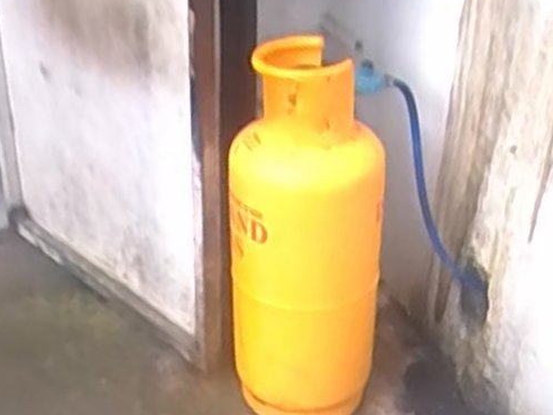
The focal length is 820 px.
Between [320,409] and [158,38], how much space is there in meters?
0.95

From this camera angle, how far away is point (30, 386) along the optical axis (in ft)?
7.09

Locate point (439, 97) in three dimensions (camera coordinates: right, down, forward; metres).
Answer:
(0.418, -0.284, 2.134)

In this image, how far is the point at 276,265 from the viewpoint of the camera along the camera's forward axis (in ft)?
5.78

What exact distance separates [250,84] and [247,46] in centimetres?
9.6

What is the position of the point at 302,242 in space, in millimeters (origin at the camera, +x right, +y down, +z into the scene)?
(52, 71, 1649)

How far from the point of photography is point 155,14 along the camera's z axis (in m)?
1.91

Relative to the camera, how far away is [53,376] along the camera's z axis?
7.162 feet

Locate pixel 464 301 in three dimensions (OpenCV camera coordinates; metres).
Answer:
(0.462, 0.231, 2.030)

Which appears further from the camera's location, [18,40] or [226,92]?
[18,40]

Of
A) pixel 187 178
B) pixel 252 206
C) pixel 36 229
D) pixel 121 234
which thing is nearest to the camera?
pixel 252 206

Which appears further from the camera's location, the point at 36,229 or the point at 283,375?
the point at 36,229

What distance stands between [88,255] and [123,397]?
1.994 ft

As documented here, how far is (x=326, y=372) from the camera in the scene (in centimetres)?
184.4

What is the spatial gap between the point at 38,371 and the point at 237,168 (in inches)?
36.24

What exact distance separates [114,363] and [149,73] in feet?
2.57

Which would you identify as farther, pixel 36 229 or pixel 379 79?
pixel 36 229

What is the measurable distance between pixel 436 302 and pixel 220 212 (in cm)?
62.7

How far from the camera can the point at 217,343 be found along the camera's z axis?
2.07 meters

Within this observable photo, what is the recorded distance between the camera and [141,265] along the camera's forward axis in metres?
2.30

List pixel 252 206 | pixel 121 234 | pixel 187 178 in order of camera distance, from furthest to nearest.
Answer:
1. pixel 121 234
2. pixel 187 178
3. pixel 252 206

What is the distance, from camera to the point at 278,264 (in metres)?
1.75

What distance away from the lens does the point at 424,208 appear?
202.4 cm
